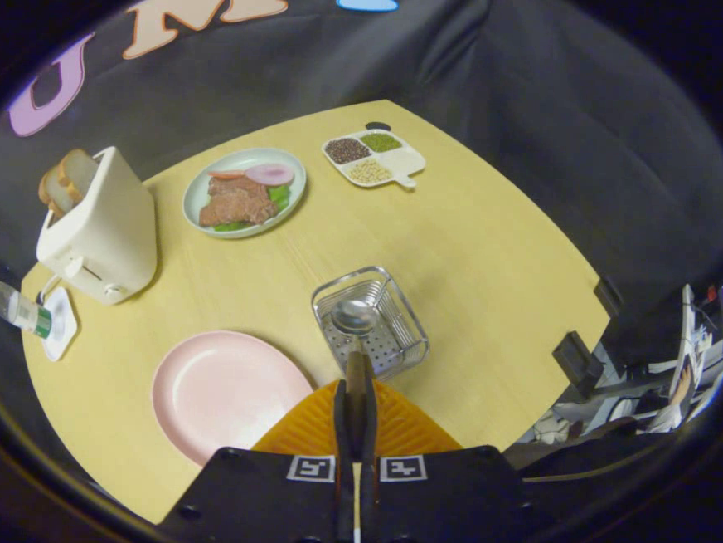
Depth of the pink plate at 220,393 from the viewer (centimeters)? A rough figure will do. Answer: Roughly 25 cm
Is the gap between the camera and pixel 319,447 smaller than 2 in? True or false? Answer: False
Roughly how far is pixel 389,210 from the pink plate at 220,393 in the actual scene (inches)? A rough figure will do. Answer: Roughly 15 in
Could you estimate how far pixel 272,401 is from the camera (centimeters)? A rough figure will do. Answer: Roughly 26 cm
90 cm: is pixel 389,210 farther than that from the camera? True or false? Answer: False
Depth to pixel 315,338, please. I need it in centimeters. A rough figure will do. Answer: Roughly 31 cm
